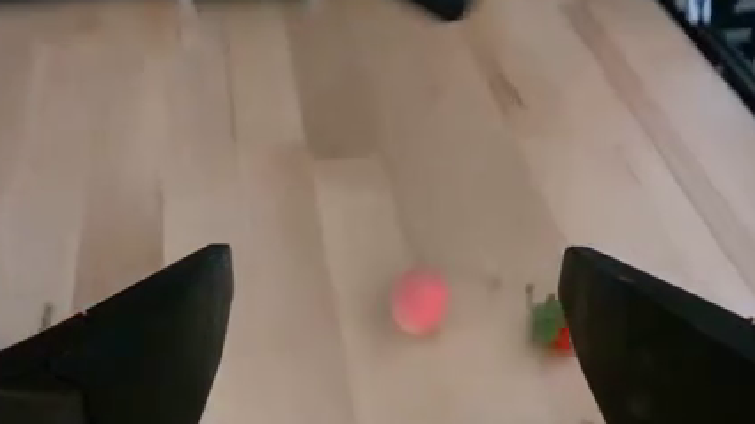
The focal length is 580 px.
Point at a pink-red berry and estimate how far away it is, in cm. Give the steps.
Location: (422, 300)
Edges: (420, 270), (420, 336)
Size in pixels = 336 − 270 = 66 px
Actual size ≈ 3.5 cm
Depth = focal length × actual size / size in pixels = 580 × 3.5 / 66 = 30.8 cm
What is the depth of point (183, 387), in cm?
8.3
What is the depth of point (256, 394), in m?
0.28
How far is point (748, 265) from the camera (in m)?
0.34
